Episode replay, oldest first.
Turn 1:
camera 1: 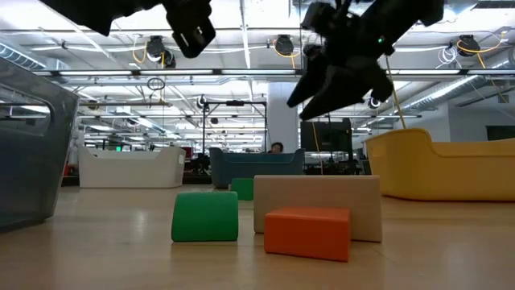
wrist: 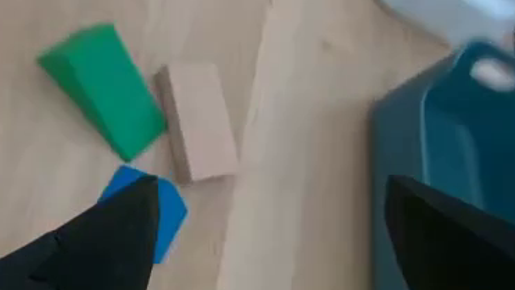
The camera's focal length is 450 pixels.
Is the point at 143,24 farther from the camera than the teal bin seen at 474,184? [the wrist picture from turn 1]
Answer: no
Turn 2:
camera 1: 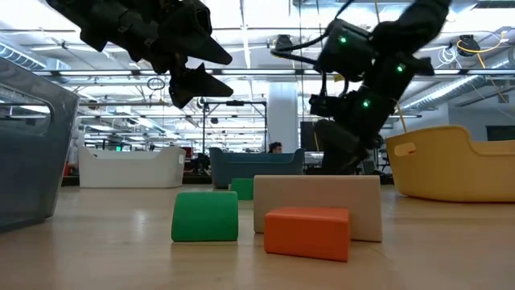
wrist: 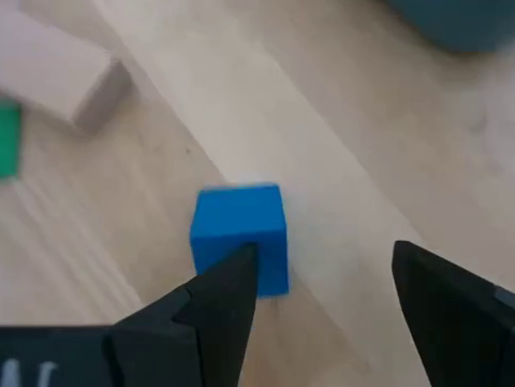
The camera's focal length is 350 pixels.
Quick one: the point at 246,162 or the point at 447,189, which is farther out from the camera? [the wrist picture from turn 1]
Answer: the point at 447,189
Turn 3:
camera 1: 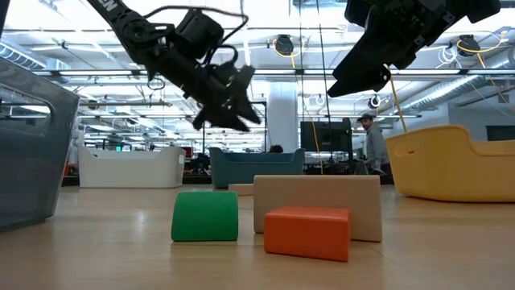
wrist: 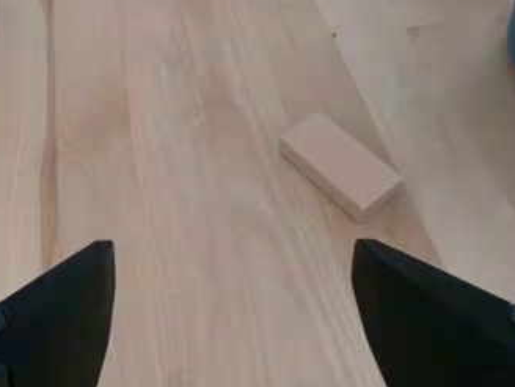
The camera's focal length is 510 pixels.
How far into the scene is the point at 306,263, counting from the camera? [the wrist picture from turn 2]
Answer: roughly 12.5 cm
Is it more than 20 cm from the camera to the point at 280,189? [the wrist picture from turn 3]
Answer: yes
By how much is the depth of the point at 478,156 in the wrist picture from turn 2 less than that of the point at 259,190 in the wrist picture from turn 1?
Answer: 11.6 cm
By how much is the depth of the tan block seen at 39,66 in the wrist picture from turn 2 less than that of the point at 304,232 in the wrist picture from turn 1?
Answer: 13.0 cm
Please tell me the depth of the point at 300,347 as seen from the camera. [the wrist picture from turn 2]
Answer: roughly 11.7 cm
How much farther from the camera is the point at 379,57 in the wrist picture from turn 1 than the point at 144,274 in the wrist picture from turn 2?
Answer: 21.5 cm
